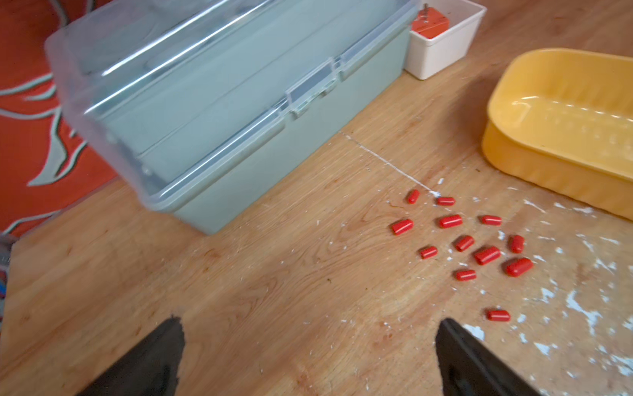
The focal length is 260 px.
> i need the depth for point (527,233)
287 mm
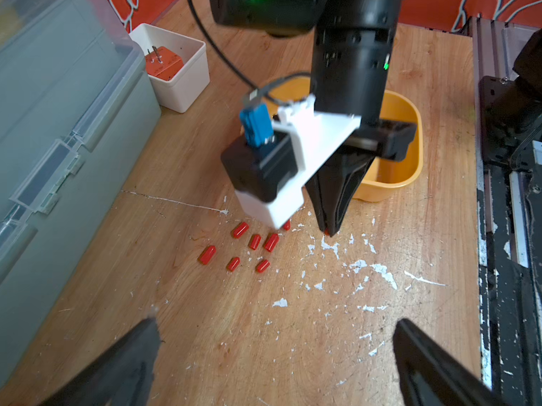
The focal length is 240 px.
> i need the depth for point (396,215)
344 mm
